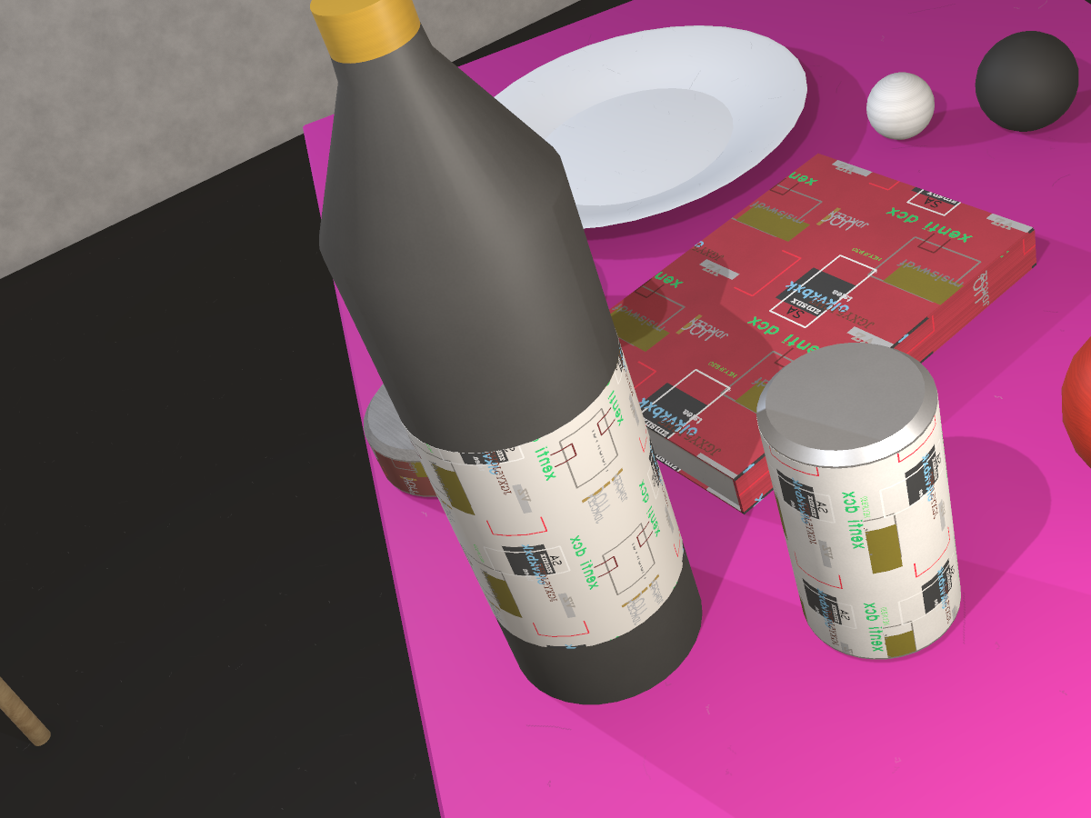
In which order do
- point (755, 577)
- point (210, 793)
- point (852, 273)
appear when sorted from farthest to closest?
1. point (210, 793)
2. point (852, 273)
3. point (755, 577)

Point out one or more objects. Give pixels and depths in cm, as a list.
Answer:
- can (864, 497): 48.1 cm
- book (798, 300): 69.4 cm

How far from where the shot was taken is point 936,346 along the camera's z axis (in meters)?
0.672

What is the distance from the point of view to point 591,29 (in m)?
1.044

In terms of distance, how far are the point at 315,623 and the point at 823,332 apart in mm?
1456

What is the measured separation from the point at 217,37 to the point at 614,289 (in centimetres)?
247.1

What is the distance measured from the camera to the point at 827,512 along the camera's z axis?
49.1cm

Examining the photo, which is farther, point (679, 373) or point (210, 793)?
point (210, 793)

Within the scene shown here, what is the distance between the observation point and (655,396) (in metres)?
0.670

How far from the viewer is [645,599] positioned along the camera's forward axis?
541 millimetres

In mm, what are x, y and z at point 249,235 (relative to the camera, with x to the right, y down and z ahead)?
(-646, -378, 2912)

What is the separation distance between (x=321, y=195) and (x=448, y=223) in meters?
0.574

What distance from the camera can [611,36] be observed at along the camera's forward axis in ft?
3.363

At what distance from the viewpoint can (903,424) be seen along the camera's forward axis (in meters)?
0.473

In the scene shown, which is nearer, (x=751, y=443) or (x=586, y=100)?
(x=751, y=443)

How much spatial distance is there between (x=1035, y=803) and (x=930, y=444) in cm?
13.7

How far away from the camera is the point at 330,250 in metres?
0.442

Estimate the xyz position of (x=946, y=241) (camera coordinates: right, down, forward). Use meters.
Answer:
(0.209, -0.087, 0.696)
